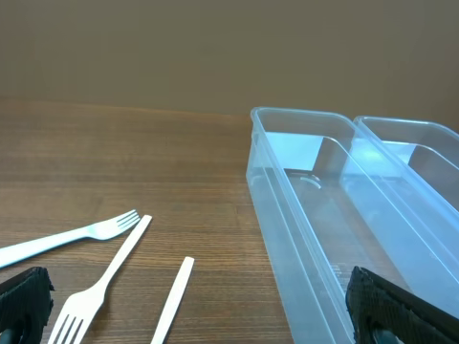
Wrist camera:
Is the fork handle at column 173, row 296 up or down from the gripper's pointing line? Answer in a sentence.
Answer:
It's down in the gripper's frame.
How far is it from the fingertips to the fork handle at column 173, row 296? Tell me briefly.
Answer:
Roughly 19.6 cm.
